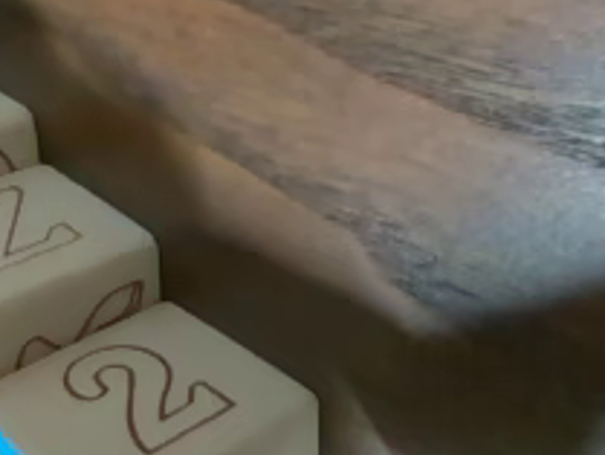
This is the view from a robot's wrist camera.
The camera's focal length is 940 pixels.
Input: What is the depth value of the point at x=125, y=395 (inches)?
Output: 4.1 inches.
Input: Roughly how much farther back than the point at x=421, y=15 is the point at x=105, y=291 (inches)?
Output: 1.6 inches.
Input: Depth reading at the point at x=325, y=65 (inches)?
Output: 3.4 inches.
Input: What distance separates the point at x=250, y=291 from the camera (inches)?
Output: 4.3 inches.
